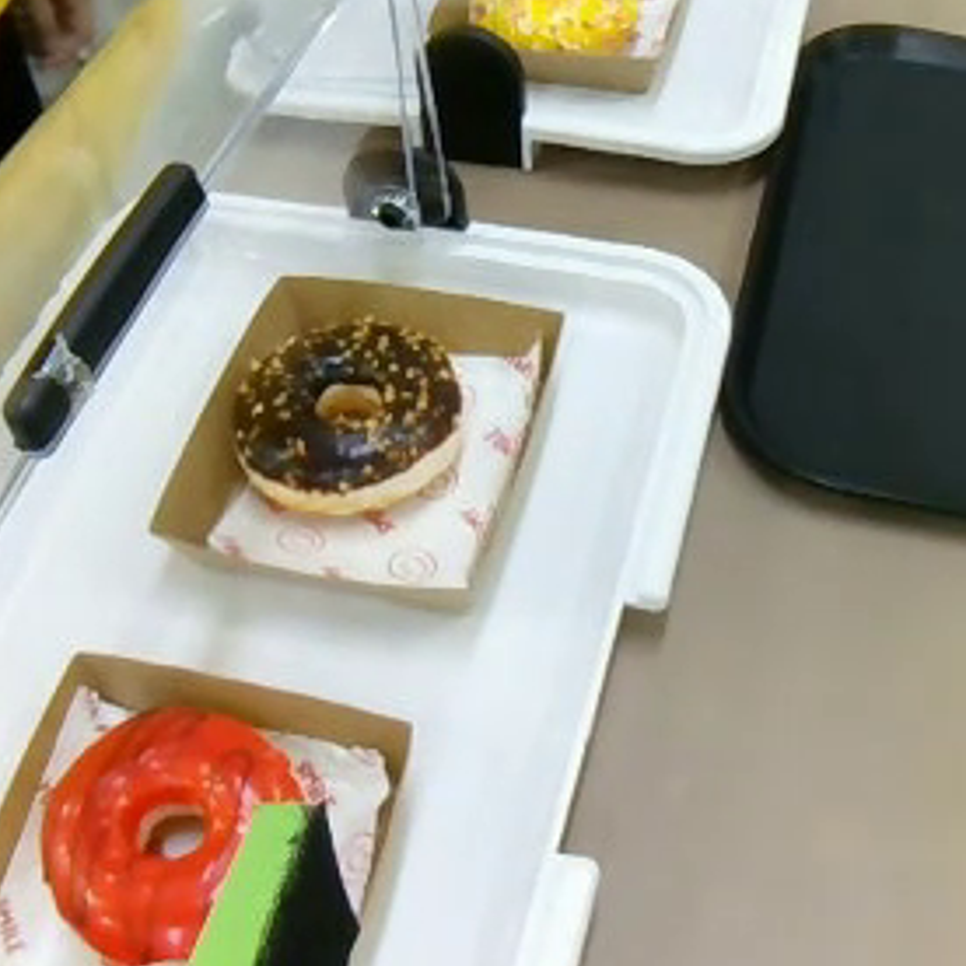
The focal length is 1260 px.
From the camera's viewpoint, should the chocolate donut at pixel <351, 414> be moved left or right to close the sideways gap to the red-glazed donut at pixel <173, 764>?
left
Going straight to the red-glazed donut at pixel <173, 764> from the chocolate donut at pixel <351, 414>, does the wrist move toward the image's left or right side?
left
